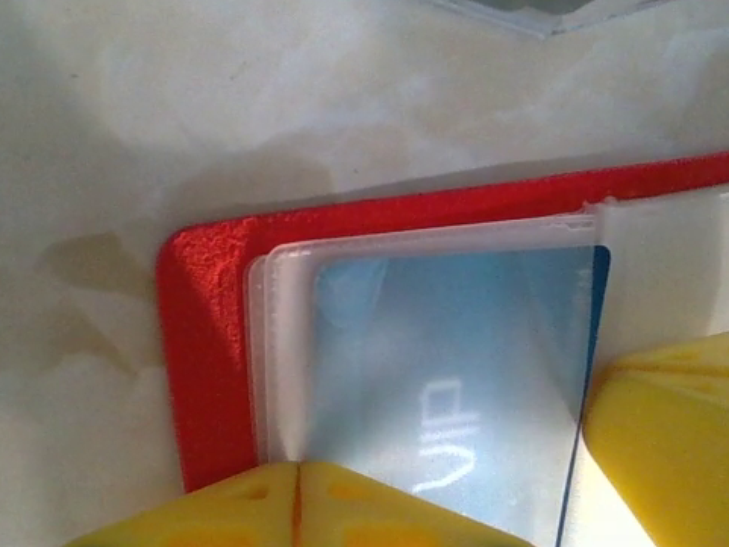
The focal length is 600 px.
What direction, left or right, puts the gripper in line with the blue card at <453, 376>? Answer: Right.
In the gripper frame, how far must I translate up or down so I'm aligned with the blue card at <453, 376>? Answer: Up by 0.011 m.
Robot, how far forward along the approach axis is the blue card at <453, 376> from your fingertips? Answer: 0.015 m.
